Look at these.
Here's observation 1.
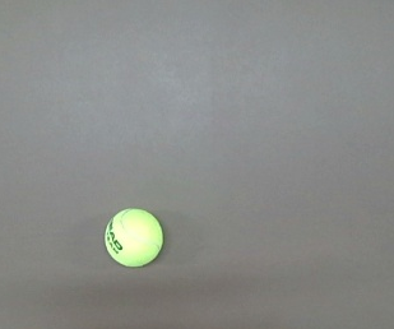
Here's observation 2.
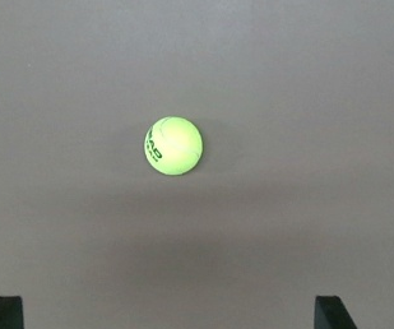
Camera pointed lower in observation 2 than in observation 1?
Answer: yes
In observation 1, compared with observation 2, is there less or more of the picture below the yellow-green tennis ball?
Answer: less
